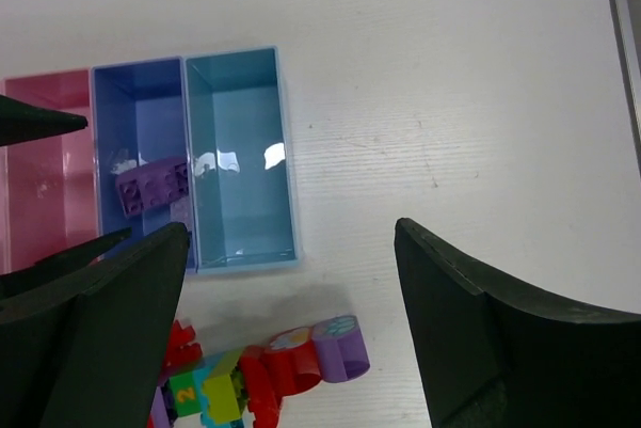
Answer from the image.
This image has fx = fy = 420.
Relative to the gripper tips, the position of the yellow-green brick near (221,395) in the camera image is lower.
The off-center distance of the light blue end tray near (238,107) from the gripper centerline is 0.055 m left.
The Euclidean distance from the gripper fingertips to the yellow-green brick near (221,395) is 0.203 m.
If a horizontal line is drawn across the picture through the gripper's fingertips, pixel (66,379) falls below it.
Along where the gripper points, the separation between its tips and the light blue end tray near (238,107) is 0.217 m.
